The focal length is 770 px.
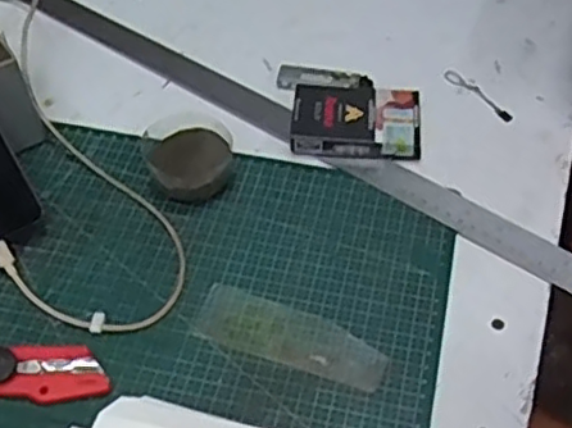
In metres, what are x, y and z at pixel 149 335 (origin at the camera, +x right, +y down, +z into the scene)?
(-0.087, 0.078, 0.497)

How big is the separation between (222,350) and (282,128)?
20.1cm

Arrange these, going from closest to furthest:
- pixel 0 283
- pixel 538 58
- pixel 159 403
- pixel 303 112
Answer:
pixel 159 403 < pixel 0 283 < pixel 303 112 < pixel 538 58

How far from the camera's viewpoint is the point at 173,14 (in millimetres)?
724

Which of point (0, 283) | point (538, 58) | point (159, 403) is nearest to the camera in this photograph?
point (159, 403)

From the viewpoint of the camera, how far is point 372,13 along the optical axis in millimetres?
681

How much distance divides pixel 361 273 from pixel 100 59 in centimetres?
31.5

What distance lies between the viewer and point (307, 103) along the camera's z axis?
60.8 cm

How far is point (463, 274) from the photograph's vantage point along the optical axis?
52.3cm

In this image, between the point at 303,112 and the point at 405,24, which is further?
the point at 405,24

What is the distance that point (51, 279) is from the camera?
1.729ft

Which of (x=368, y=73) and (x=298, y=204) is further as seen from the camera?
(x=368, y=73)

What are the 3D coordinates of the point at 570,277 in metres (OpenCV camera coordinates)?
(0.192, 0.043, 0.515)

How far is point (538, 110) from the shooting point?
620mm

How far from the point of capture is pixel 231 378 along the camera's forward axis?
47.6cm

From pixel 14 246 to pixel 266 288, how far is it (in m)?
0.180

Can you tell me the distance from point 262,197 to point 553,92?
264 mm

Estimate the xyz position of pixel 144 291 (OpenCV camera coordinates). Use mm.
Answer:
(-94, 52, 518)

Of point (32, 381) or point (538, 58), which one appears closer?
point (32, 381)

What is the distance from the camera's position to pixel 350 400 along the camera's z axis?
0.464 metres

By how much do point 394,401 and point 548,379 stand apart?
0.765 meters

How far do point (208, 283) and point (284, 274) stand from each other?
0.169 ft

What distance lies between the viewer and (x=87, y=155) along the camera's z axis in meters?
0.605
